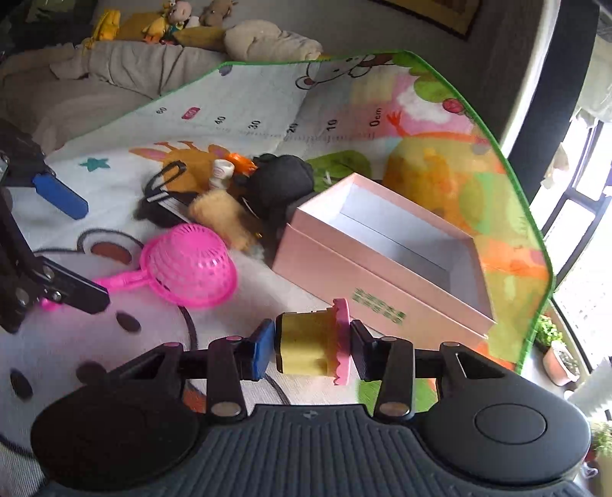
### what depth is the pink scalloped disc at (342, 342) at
approx. 0.132 m

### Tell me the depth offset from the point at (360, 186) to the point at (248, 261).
approx. -0.126 m

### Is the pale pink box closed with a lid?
No, the box is open at the top.

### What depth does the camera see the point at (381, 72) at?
approx. 0.521 m

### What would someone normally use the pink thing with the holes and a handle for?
Straining or scooping food

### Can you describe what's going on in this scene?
A black gripper in the foreground is holding a small yellow object with a pink scalloped end over a colourful children's mat. On the mat are an open pale pink box, a pink strainer held by another gripper at the left, and a pile of assorted items. Behind it there is a sofa with soft toys on it, and a bright window with potted plants is on the right.

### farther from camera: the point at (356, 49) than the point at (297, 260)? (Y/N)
Y

